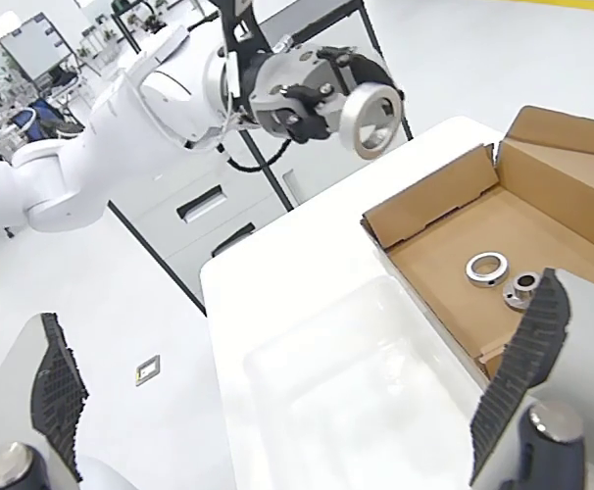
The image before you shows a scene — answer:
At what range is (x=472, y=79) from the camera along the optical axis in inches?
97.55

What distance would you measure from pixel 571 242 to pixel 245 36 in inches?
17.35

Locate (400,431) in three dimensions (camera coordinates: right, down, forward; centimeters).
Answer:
(10.3, 19.7, 47.9)

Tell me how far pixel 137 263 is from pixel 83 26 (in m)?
4.31

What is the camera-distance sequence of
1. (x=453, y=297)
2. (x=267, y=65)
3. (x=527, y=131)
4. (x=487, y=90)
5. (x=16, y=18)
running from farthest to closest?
(x=16, y=18) → (x=487, y=90) → (x=527, y=131) → (x=453, y=297) → (x=267, y=65)

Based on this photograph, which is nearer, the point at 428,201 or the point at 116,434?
the point at 428,201

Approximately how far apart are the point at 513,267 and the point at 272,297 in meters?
0.36

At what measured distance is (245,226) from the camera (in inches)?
47.12

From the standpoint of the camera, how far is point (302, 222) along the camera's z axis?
2.890 feet

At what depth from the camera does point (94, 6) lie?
5.62 metres

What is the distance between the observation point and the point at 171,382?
1.70m

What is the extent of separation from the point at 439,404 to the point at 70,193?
0.47 metres

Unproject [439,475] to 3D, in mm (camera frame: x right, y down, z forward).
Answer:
(130, 219, 424)

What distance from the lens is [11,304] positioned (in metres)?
3.04

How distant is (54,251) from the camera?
338.9 centimetres

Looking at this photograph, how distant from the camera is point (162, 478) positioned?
1.38 meters

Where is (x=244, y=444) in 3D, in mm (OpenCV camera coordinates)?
(-71, 242, 552)

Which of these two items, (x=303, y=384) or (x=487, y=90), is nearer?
(x=303, y=384)

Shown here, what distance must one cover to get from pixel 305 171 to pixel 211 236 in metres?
0.28

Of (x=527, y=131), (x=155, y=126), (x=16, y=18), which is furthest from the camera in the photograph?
(x=16, y=18)

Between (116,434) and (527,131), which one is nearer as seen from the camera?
(527,131)

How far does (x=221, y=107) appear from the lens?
1.420ft

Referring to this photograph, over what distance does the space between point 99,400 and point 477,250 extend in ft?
5.58
